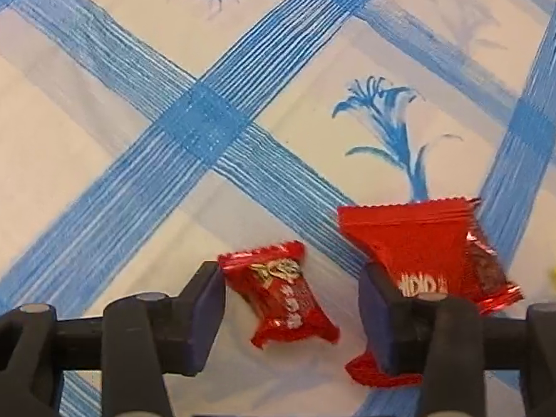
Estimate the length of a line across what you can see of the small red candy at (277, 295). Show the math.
Actual size ≈ 3.3 cm
Edge pixels: (258, 248), (297, 340)
Size in pixels = √((297 - 258)² + (340 - 248)²) = 100 px
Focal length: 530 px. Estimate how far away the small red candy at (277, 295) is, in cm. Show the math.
Distance = focal length × actual size / size in pixels = 530 × 3.3 / 100 = 17.5 cm
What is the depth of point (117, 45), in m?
0.209
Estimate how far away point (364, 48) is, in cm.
24.5
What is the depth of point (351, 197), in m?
0.205
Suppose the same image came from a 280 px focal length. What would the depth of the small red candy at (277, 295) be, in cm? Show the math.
Distance = focal length × actual size / size in pixels = 280 × 3.3 / 100 = 9.2 cm
